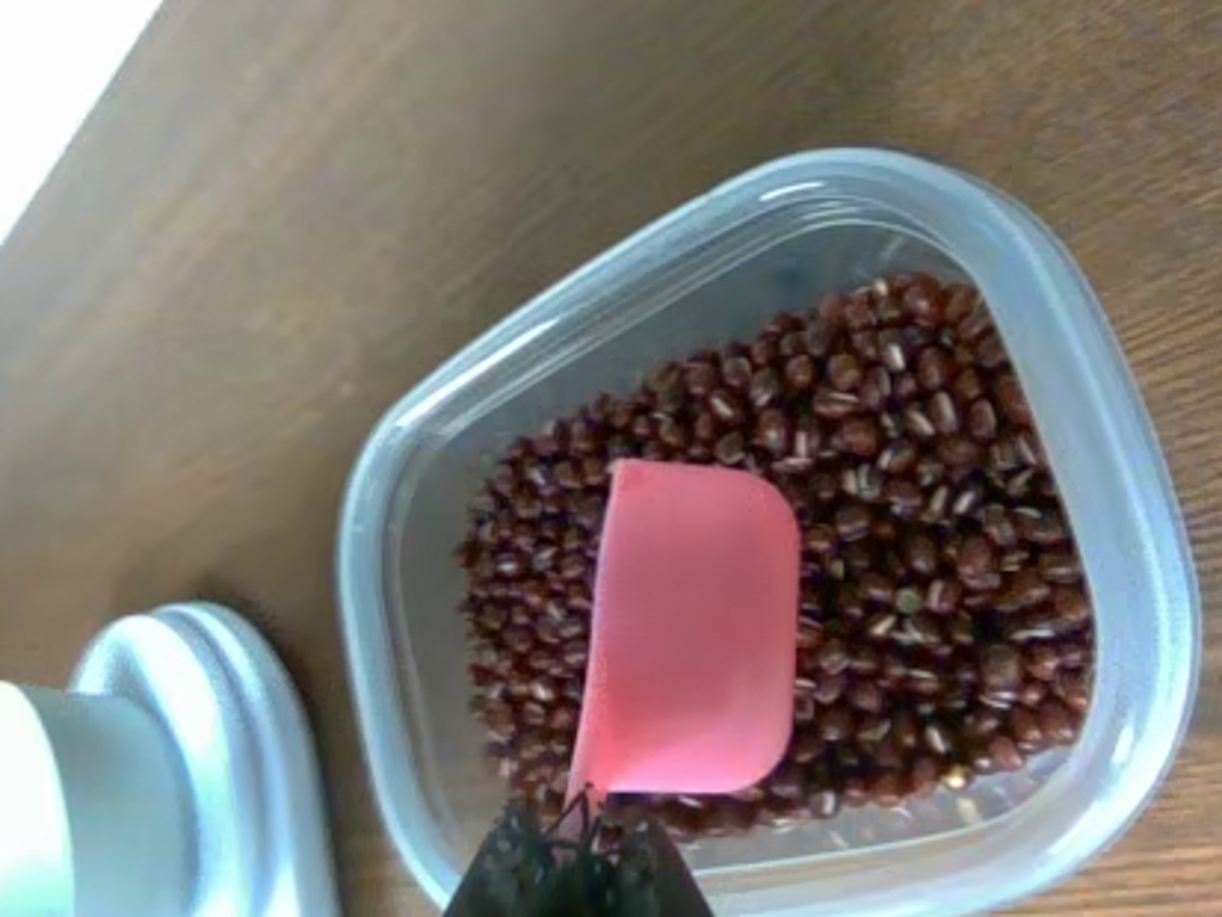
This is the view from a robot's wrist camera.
Prompt: If the bowl at 832,217 were nudged away from the picture's centre line, which way would it travel, left or right?
Response: right

Prompt: If x were measured leftward from the right edge, which of the bowl at 832,217 and the image centre would have the higher x, the centre or the object?
Response: the centre

